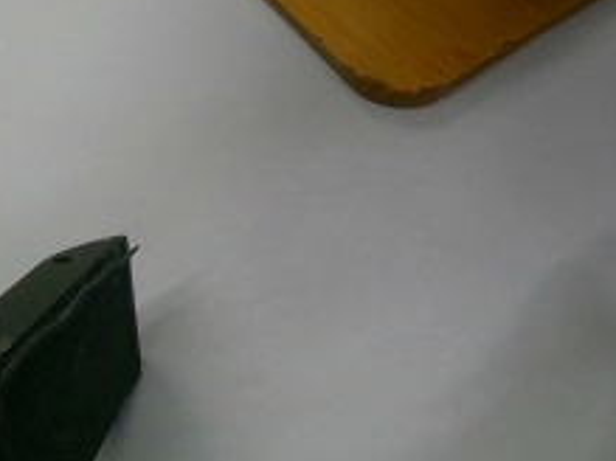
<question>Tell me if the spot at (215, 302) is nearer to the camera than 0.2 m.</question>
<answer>Yes.</answer>
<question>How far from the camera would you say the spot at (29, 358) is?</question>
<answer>63 mm.</answer>
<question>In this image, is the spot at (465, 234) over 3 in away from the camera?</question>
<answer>Yes.</answer>
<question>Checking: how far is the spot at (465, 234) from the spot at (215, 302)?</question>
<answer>46 mm.</answer>
